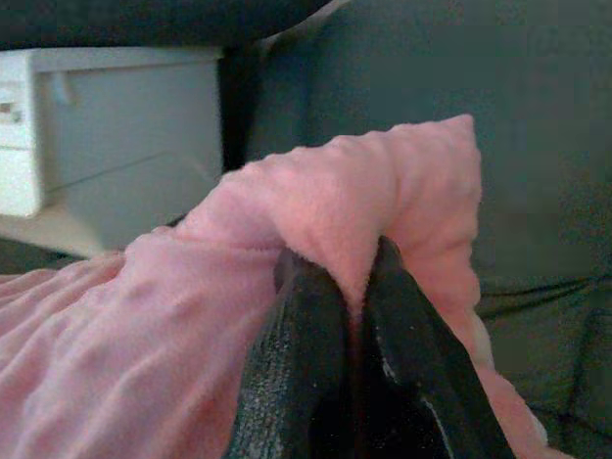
Does the point at (x=211, y=423) lie farther from the camera than the point at (x=74, y=299)? Format: JSON
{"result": false}

How far into the scene is the point at (x=551, y=324), counting from the camera, in meters? Format: JSON
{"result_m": 0.557}

Depth order question: does the point at (x=605, y=233) come after the point at (x=435, y=292) going away from the camera? Format: JSON
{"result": true}

How far back from the lens is the point at (x=465, y=37), in meters? Format: JSON
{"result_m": 0.558}

How far is the point at (x=317, y=198) from me, looking through this camera, in meters? Format: JSON
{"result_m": 0.082}

In three-dimensional space, how far apart are the point at (x=465, y=37) and the point at (x=211, y=423), in meters? Format: JSON
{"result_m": 0.623}

Straight-line distance, the point at (x=551, y=324) to the point at (x=317, y=198), in meters? Format: JSON
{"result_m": 0.603}

